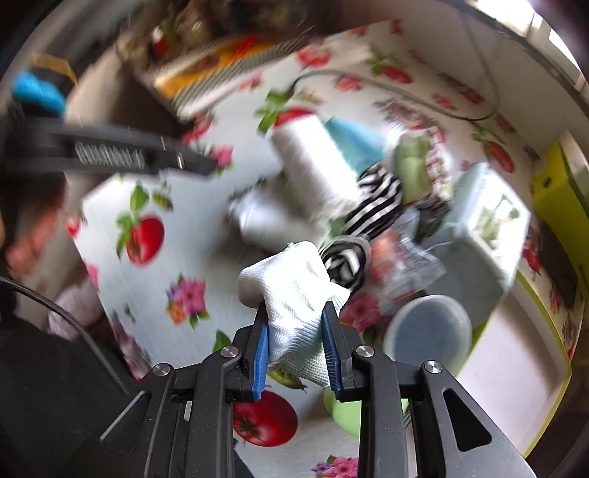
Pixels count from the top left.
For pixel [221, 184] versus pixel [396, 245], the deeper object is pixel [221, 184].
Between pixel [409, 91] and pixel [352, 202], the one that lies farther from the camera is pixel [409, 91].
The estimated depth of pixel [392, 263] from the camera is 17.0 cm.
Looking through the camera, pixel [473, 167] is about 18.0 cm away.
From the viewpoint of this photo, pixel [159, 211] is 25.0 cm away.
